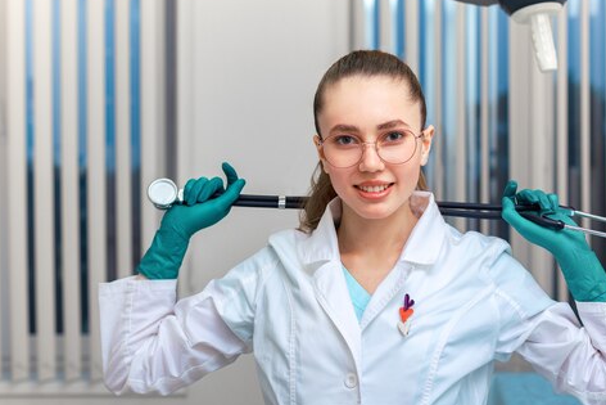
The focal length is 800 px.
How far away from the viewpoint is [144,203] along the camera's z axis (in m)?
2.38

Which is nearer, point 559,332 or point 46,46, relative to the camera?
point 559,332

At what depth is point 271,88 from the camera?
2266mm

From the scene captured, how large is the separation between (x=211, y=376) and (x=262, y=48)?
37.6 inches

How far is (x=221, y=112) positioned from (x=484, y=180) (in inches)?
31.5

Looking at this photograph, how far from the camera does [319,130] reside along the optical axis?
48.7 inches

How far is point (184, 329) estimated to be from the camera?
1.27 metres

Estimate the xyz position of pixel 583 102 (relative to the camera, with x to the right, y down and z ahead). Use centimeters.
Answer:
(84, -30, 237)

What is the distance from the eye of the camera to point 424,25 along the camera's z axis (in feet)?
7.81

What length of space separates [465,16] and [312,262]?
54.5 inches

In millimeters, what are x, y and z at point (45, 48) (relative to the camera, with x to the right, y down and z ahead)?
(-753, -452, 2370)

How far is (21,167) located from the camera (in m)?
2.38

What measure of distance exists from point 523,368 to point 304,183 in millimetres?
883

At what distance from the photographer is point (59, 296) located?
2.50 metres

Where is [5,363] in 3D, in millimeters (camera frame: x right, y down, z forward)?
(-925, 500, 2547)

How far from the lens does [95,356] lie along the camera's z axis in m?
2.40

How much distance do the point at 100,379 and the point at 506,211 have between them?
1.58 metres

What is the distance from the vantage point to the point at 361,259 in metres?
1.28

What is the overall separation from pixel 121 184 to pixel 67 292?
1.17ft

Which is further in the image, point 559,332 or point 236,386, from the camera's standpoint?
point 236,386

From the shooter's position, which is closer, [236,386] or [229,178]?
[229,178]
